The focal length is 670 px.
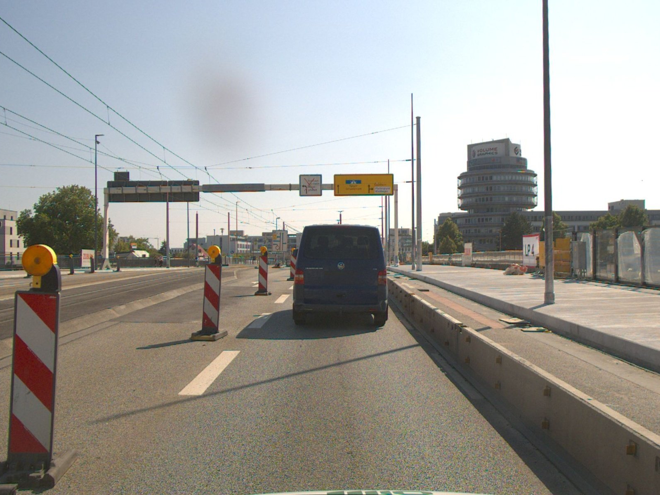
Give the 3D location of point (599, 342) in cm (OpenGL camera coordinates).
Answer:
(460, -154, -1127)

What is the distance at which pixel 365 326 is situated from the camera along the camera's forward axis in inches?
515

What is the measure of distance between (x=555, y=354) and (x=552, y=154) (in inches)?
315

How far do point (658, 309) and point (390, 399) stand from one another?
947 centimetres

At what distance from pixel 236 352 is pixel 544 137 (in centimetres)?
1015

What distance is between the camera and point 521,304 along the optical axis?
53.2 ft

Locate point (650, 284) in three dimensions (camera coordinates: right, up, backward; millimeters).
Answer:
(9972, -1083, -20508)

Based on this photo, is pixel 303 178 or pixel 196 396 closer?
pixel 196 396

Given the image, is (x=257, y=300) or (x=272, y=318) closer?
(x=272, y=318)

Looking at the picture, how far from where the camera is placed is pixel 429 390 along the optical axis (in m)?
7.30

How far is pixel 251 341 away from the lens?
11.0 meters

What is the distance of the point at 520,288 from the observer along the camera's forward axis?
2139 centimetres

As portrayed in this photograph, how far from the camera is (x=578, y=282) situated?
22778 millimetres

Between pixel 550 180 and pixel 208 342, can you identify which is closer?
pixel 208 342

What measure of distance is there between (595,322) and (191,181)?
58.0 meters

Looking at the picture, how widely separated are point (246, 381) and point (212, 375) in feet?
1.82

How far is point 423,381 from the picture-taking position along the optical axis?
25.2ft

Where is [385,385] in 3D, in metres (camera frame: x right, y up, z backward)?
(0.63, -1.49, -7.53)

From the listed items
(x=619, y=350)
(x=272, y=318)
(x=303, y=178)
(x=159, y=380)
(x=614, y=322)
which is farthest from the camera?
(x=303, y=178)

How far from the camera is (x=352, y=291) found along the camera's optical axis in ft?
40.4

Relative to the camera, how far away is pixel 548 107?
16.3 metres

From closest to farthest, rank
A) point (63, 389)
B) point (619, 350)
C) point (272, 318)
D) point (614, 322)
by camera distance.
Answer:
1. point (63, 389)
2. point (619, 350)
3. point (614, 322)
4. point (272, 318)

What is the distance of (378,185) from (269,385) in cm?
5796
